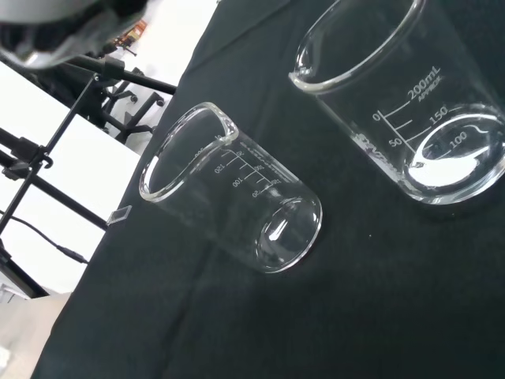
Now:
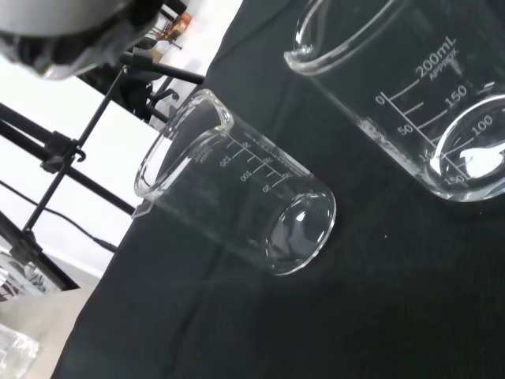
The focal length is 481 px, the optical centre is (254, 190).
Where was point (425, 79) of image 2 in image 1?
[415, 100]
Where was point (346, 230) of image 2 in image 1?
[332, 231]
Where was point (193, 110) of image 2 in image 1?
[191, 119]
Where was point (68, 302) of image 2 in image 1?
[40, 309]
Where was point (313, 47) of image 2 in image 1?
[312, 69]
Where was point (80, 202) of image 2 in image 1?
[33, 210]
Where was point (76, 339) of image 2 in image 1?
[55, 343]
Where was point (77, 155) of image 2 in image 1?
[44, 162]
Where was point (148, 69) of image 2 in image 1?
[118, 76]
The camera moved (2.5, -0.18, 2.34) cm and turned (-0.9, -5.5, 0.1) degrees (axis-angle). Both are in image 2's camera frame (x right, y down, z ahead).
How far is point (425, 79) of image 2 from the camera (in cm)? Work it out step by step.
Match in image 1: (415, 100)
Lens distortion: small
With the camera's turn undone = (415, 100) rotated by (0.9, 5.5, -0.1) degrees = (469, 88)
Parallax in x = 469 - 425 = 44 px
Pixels from centre = 469 - 254 = 215 px
Depth = (focal length * move right - pixels from centre * move ahead) / parallax = (481 * 2.5 - 215 * 2.34) / 44 = (1202.5 - 503.1) / 44 = 699.4 / 44 = 15.9 cm
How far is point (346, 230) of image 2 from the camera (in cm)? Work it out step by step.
Match in image 1: (332, 231)
Lens distortion: small
With the camera's turn undone = (332, 231) rotated by (0.9, 5.5, -0.1) degrees = (380, 224)
Parallax in x = 380 - 346 = 34 px
Pixels from centre = 380 - 254 = 126 px
Depth = (focal length * move right - pixels from centre * move ahead) / parallax = (481 * 2.5 - 126 * 2.34) / 34 = (1202.5 - 294.84) / 34 = 907.66 / 34 = 26.7 cm
